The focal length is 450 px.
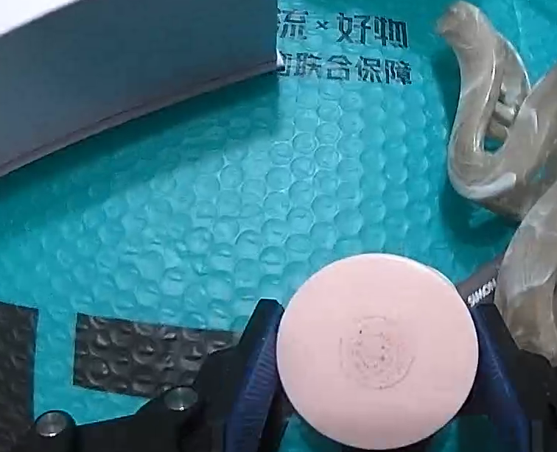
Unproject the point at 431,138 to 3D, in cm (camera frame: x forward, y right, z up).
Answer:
(15.1, 5.4, 3.1)

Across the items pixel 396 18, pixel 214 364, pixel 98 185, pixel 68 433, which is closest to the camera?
pixel 68 433

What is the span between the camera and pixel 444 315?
3.94 inches

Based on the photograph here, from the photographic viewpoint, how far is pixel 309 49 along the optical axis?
0.535 ft

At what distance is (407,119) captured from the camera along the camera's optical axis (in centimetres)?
15.3

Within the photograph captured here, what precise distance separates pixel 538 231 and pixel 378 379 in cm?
5.5

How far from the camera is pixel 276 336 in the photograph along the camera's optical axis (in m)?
0.113

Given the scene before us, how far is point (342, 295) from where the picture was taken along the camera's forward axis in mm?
108

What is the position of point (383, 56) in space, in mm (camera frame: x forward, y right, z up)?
(162, 39, 66)

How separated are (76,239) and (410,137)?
120 millimetres

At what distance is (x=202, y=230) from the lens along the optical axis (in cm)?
14.2

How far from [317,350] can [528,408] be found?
0.052 metres

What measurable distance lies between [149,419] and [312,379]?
0.043 m

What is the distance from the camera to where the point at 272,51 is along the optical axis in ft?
0.498

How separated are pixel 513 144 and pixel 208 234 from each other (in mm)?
95

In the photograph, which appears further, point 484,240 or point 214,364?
point 484,240

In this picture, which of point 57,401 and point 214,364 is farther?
point 57,401

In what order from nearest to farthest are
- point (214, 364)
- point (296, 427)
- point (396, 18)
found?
point (214, 364) → point (296, 427) → point (396, 18)

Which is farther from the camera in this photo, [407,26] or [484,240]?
[407,26]

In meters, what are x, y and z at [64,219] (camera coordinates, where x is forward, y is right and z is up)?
(0.144, -0.074, 0.001)

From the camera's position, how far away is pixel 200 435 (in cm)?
7.8

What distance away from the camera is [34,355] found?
130mm
